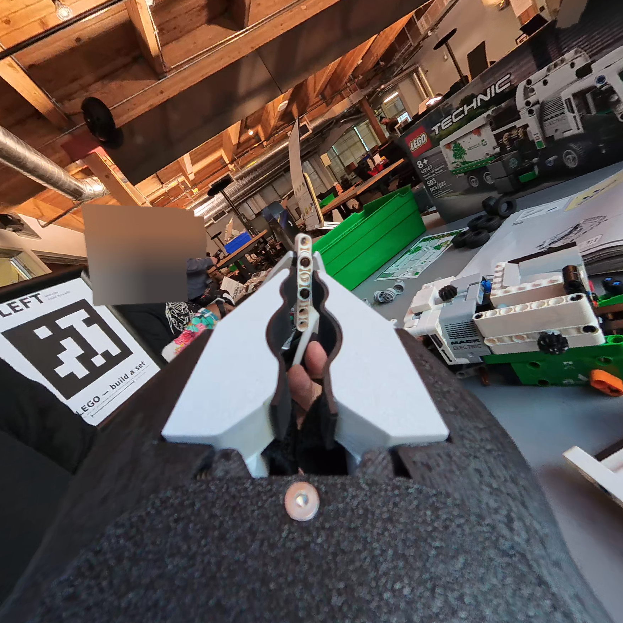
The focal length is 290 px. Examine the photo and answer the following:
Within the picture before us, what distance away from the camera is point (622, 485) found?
0.125 metres

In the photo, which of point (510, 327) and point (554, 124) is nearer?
point (510, 327)

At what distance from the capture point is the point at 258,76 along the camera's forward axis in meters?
3.815

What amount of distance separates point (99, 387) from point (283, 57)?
4959mm

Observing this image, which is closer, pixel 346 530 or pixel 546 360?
pixel 346 530

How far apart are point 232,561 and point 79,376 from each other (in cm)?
64.6

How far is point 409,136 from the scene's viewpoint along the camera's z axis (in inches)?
20.16

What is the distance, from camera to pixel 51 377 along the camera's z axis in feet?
1.620

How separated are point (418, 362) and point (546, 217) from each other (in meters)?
0.400

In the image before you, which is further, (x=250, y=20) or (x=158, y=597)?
(x=250, y=20)

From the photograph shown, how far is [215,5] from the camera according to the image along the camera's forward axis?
10.662 ft

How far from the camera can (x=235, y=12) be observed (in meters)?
3.349

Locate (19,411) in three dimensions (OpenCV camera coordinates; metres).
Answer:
(-0.286, 0.097, 0.281)

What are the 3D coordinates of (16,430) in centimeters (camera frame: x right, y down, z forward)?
(-27.9, 11.3, 27.2)

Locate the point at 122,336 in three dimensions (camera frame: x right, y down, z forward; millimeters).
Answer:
(-413, 54, 625)

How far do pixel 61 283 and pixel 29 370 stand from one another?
184 millimetres

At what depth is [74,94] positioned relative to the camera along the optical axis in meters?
3.080

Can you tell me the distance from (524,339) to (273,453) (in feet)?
0.539

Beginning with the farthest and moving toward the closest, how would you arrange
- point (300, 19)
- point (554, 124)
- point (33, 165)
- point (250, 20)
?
point (300, 19), point (250, 20), point (33, 165), point (554, 124)

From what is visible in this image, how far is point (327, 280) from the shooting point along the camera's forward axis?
12.2 cm

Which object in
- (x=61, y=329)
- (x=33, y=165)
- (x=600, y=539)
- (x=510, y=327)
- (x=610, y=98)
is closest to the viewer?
(x=600, y=539)

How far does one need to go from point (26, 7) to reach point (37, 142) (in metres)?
1.258

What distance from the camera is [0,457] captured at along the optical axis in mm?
234
